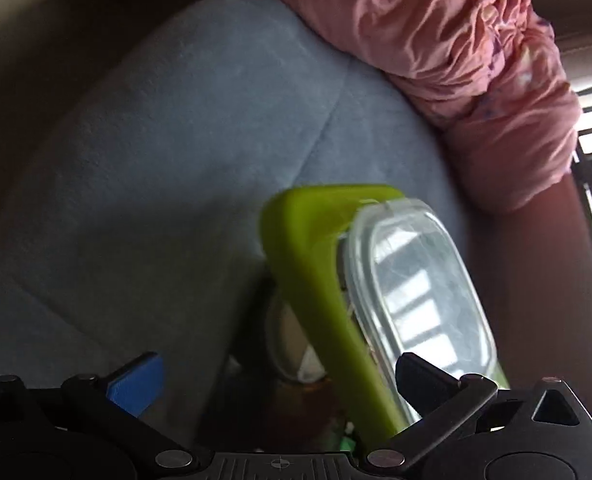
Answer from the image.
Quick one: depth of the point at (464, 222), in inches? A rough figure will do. 33 inches
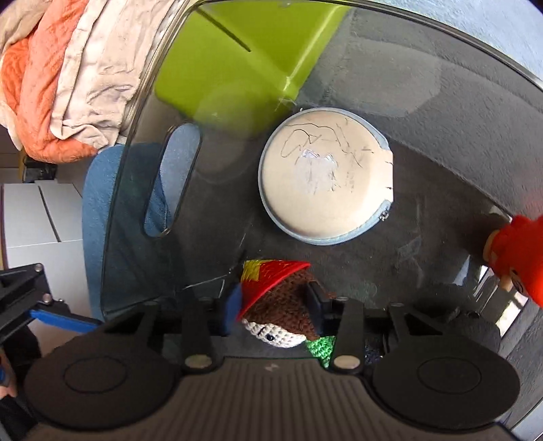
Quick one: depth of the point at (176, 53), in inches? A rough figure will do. 4 inches
